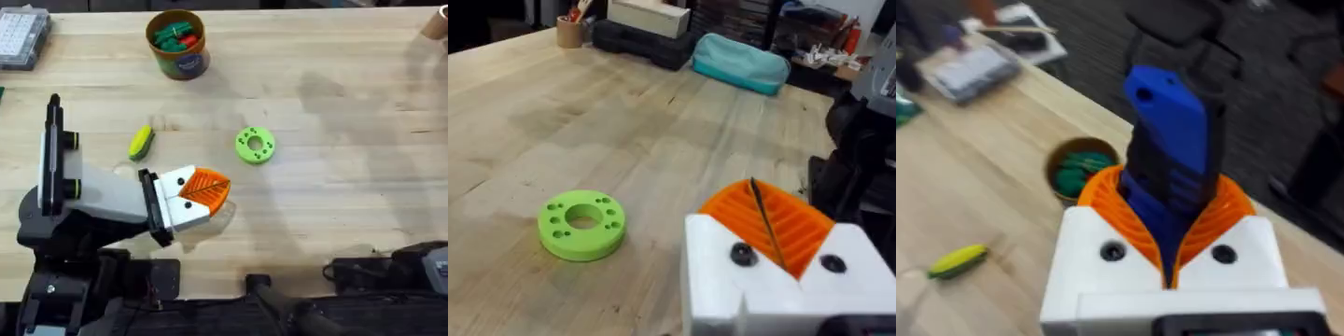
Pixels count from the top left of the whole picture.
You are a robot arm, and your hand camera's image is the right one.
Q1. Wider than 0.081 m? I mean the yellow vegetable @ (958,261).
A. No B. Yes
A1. A. No

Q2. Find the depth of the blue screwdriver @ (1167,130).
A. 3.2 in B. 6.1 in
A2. B. 6.1 in

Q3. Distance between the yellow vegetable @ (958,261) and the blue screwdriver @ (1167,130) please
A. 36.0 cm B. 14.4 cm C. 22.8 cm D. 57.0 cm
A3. D. 57.0 cm

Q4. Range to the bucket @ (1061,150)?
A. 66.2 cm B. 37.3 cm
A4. A. 66.2 cm

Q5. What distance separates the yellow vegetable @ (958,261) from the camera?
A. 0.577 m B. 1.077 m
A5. A. 0.577 m

